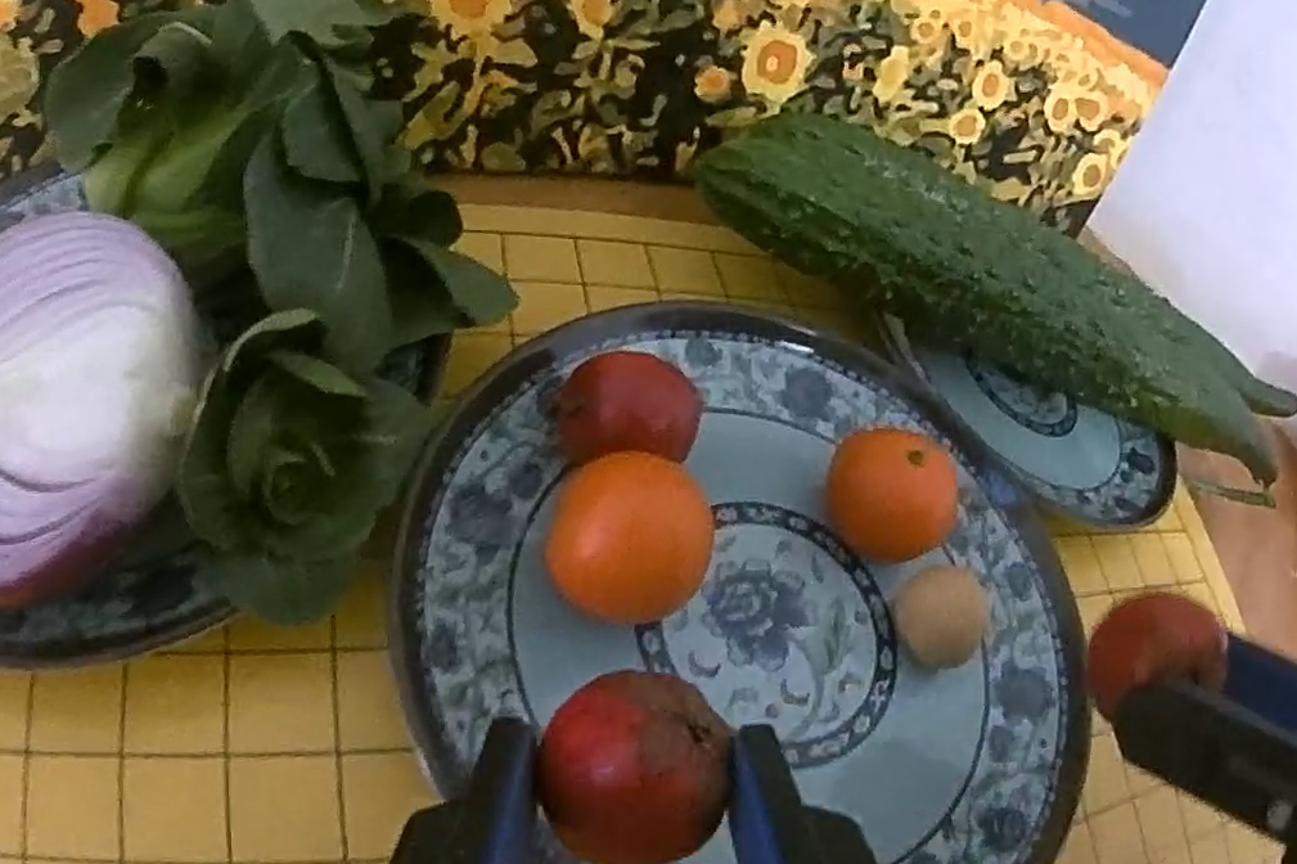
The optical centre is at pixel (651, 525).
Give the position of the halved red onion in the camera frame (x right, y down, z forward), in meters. (-0.103, -0.027, 0.114)
